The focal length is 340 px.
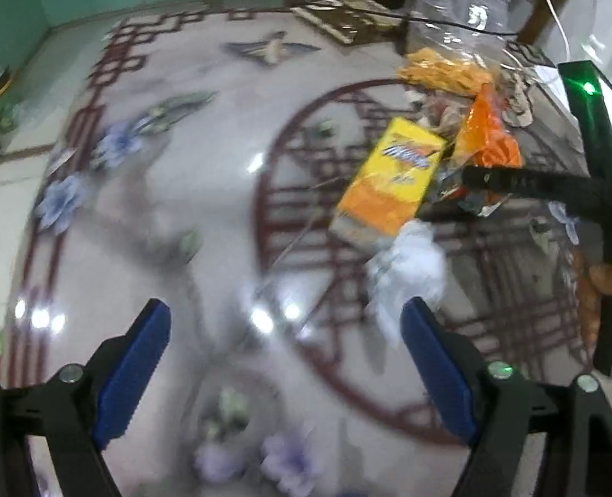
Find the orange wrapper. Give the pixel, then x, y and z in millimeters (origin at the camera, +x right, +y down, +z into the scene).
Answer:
(489, 130), at (178, -107, 277)

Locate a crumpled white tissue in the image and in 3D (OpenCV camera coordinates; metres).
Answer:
(406, 274), at (0.069, 0.018, 0.227)

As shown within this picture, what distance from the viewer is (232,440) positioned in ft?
0.68

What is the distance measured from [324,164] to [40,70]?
7.550 feet

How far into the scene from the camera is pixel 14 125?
3.940ft

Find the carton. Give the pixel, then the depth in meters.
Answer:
[392,180], 0.274 meters

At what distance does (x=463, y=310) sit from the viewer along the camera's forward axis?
268 mm

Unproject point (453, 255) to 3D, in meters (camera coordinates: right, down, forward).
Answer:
(0.134, 0.009, 0.290)

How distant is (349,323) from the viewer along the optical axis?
25.5 centimetres

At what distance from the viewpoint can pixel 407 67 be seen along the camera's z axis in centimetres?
39.7

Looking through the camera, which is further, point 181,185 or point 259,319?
point 181,185

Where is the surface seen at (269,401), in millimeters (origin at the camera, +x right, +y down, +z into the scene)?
(-24, 109, 224)

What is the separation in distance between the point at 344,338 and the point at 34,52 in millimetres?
2719

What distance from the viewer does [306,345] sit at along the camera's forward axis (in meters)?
0.24

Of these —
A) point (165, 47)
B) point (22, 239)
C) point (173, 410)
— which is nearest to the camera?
point (173, 410)

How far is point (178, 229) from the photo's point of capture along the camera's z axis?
27.5cm

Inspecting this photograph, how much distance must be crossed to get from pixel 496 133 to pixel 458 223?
96 mm

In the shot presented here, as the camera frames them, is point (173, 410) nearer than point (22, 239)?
Yes

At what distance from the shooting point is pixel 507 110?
0.37 meters

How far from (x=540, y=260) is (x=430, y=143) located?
173mm
